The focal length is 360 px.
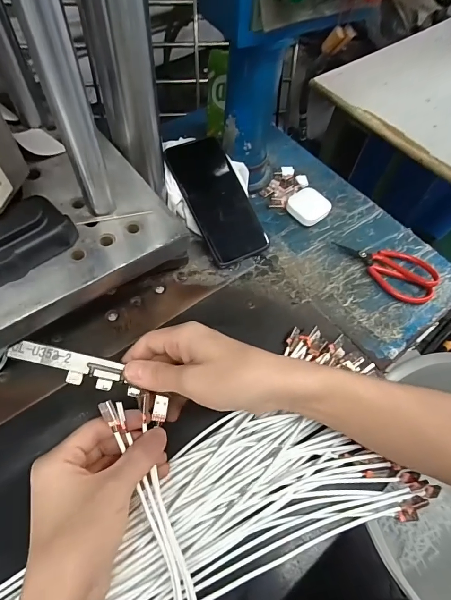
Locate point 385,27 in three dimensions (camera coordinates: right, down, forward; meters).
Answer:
(0.442, -0.755, 0.988)

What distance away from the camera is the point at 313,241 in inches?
18.31

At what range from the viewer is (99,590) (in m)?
0.231

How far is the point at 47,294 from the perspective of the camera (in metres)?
0.267

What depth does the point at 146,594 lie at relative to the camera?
26.5cm

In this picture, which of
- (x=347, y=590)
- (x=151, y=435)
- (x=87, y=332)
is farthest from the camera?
(x=347, y=590)

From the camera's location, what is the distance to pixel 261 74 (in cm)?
38.2

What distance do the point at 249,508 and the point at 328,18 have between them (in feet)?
1.517

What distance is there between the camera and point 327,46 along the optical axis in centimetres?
36.9

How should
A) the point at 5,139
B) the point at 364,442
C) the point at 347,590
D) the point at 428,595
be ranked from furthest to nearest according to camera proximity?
the point at 428,595
the point at 347,590
the point at 364,442
the point at 5,139

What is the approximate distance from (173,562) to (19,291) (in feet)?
0.762

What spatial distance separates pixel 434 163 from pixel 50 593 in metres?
0.760

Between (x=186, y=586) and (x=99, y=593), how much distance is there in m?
0.065

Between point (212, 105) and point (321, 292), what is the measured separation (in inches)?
12.32

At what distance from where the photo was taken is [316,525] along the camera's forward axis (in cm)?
30.7

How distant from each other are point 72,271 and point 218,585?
10.51 inches

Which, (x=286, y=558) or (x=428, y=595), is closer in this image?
(x=286, y=558)

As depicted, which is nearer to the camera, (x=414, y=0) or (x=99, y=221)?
(x=99, y=221)

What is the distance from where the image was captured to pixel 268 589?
0.287 meters

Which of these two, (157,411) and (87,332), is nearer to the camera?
(157,411)

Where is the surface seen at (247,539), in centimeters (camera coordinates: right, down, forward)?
(1.8, 19.7, 29.4)

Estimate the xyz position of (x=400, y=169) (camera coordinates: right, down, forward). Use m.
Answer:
(0.672, -0.500, 1.368)

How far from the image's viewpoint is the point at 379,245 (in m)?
0.469
